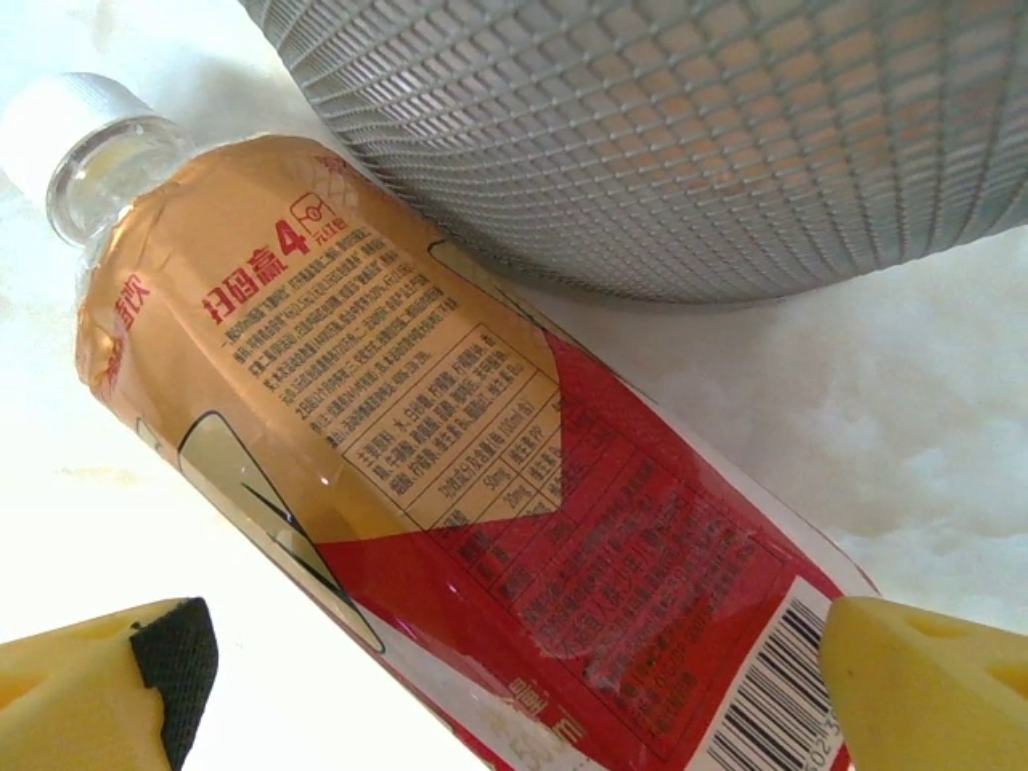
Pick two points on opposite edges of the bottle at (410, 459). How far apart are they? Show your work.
Physical size ≈ 6.0 cm
Edge pixels: (306, 591), (531, 308)
Size in pixels = √((531 - 306)² + (591 - 308)²) = 362 px
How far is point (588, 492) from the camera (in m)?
0.094
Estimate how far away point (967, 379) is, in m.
0.162
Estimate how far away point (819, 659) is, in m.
0.093
